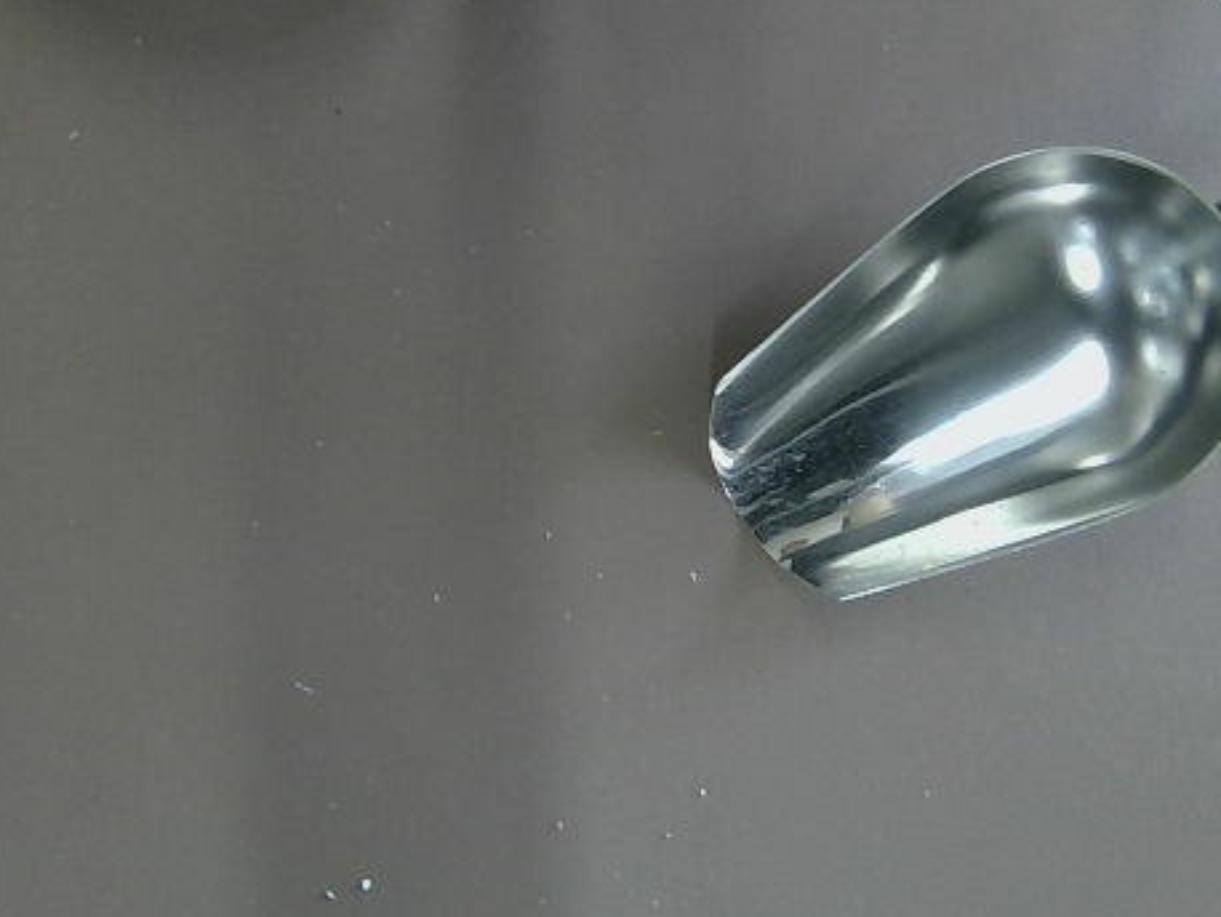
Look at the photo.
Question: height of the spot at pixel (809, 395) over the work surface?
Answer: 0.022 m.

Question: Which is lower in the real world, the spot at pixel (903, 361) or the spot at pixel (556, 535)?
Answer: The spot at pixel (556, 535).

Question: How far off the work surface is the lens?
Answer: 0.362 m.

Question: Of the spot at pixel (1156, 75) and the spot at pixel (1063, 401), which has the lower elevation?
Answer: The spot at pixel (1156, 75).

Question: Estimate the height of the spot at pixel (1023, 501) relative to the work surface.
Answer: 0.028 m.

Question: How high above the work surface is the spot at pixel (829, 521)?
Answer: 0.021 m.

